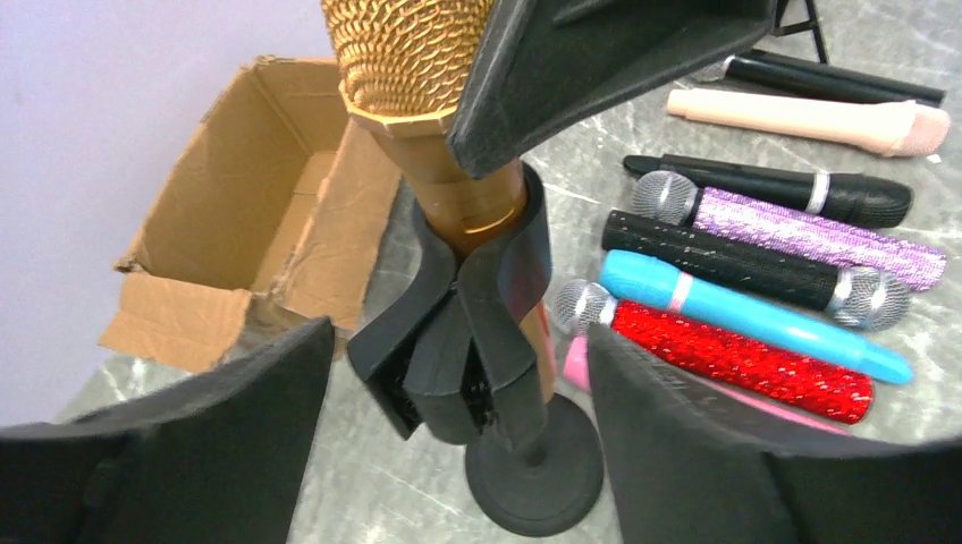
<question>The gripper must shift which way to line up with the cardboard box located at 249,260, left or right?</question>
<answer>Left!</answer>
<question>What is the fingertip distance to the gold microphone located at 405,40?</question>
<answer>Looks like 81 millimeters.</answer>
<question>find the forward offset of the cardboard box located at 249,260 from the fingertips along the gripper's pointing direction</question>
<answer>247 millimeters in the pointing direction.</answer>
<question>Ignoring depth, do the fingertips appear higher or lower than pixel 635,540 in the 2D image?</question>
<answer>In the 2D image, the fingertips appear higher than pixel 635,540.</answer>
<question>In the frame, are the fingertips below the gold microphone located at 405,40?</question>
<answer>Yes.</answer>
